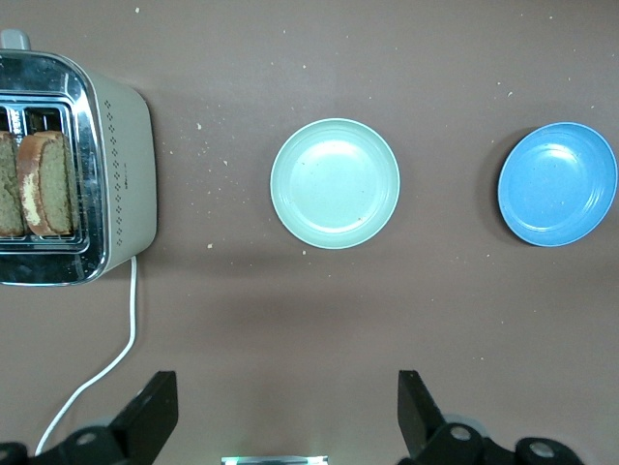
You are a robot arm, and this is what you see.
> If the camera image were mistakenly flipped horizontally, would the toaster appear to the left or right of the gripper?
Right
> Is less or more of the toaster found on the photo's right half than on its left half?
Less
